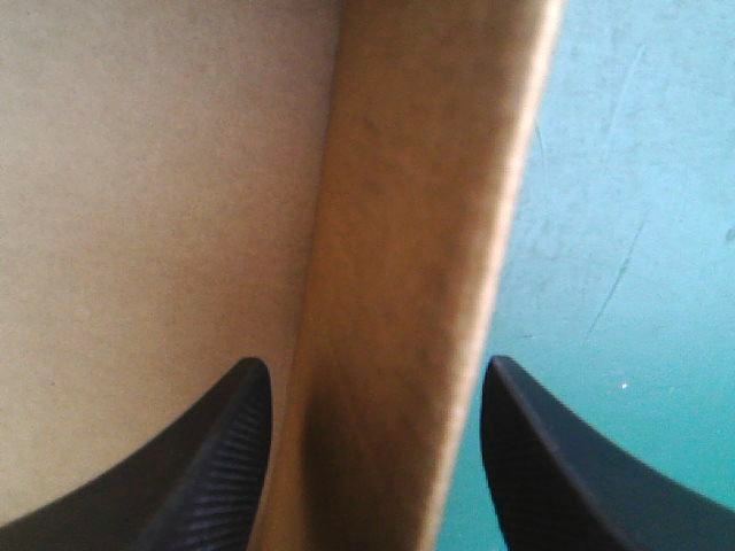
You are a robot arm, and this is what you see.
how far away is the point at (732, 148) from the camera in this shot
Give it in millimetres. About 176 millimetres
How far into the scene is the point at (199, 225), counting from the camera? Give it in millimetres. About 155 millimetres
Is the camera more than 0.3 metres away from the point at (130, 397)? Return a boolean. False
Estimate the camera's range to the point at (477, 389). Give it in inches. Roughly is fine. About 7 inches
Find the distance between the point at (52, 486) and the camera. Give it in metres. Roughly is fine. About 0.17 metres
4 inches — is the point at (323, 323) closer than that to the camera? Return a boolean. False
